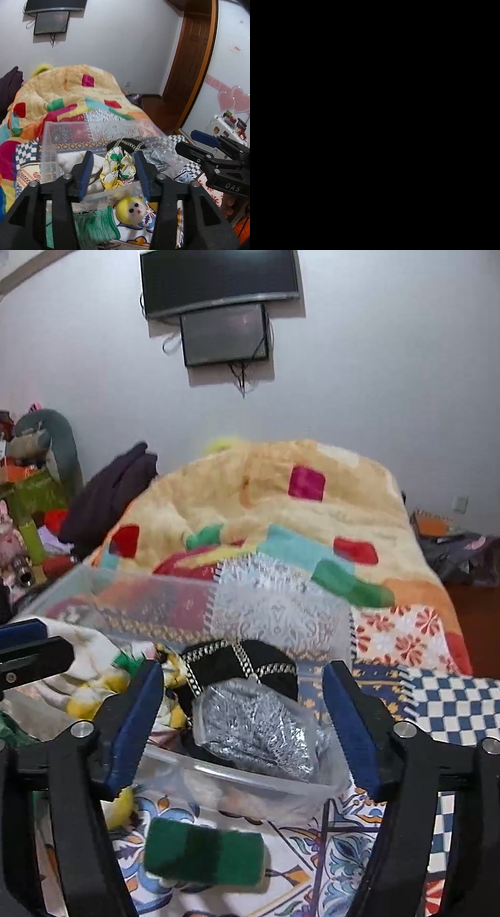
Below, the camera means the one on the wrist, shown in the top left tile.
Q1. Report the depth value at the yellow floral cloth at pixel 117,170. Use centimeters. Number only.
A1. 18

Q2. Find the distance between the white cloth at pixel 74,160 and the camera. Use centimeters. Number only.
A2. 14

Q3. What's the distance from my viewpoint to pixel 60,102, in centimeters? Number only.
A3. 51

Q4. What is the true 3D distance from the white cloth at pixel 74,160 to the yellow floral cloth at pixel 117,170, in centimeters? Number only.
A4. 7

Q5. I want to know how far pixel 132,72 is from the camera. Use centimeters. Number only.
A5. 178

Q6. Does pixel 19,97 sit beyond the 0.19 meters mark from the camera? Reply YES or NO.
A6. YES

